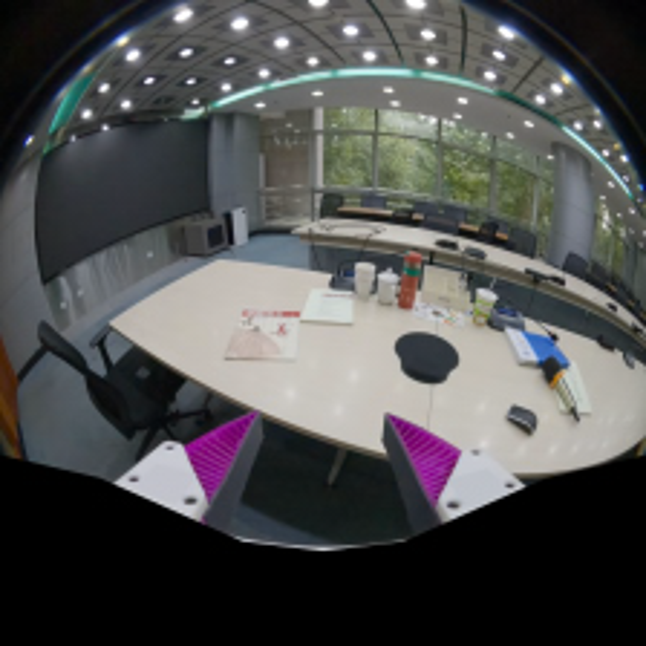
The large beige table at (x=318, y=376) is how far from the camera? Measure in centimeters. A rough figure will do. roughly 65 centimeters
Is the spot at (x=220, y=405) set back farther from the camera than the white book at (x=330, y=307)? yes
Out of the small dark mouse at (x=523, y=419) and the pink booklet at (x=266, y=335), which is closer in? the small dark mouse
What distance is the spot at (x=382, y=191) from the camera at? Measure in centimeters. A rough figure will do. roughly 477 centimeters
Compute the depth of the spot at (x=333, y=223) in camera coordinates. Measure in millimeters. roughly 2558 millimeters
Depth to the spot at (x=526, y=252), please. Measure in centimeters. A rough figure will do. roughly 246 centimeters
